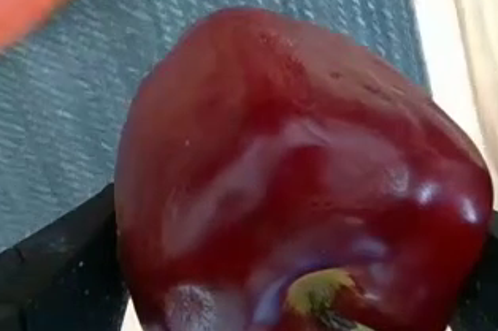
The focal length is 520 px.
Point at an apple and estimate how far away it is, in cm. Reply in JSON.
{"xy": [300, 211], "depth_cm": 7.1}
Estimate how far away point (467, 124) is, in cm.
25.3
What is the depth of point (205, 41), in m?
0.097
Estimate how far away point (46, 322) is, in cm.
6.7
